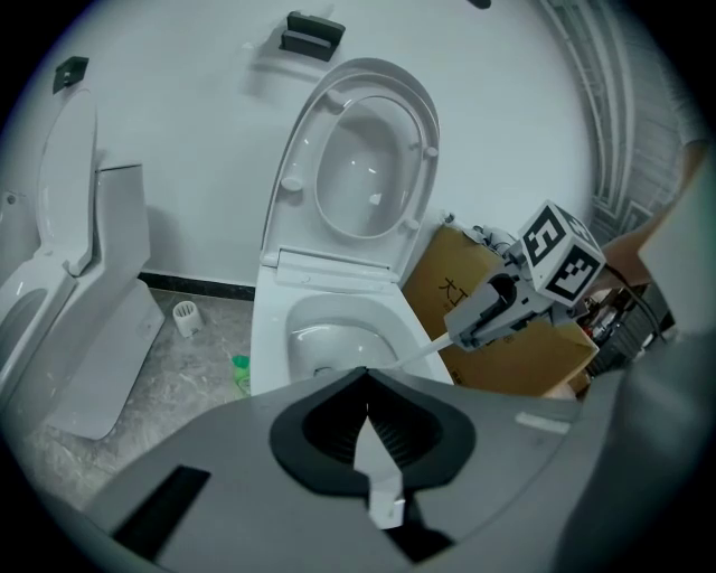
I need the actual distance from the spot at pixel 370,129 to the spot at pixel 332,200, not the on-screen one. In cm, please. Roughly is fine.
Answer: 21
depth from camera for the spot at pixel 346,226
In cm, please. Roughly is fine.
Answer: 42
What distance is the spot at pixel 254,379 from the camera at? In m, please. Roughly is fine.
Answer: 0.17
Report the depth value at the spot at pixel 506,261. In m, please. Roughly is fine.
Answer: 0.20
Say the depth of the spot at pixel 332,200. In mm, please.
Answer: 376
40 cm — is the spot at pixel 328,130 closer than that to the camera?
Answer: Yes.
